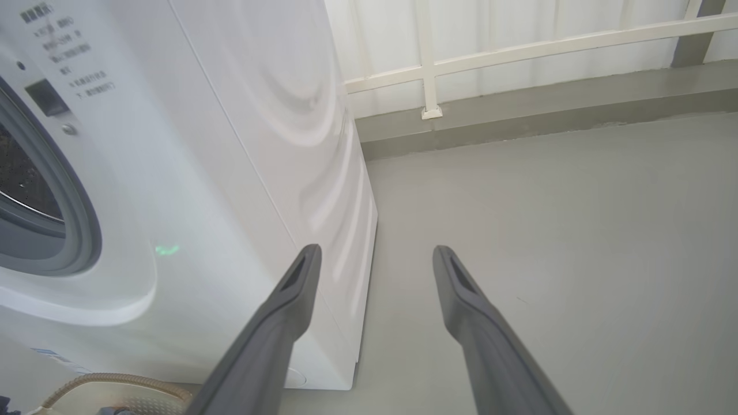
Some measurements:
In this image, the depth of pixel (667, 117) is roughly 0.809 m.
The depth at the thin post near (425, 45) is 0.933 m.
The real-world distance between the low grey kerb near (519, 110) and the cream rail near (577, 45) is approximately 0.257 m.
The cream rail near (577, 45) has a depth from the camera of 0.864 m.
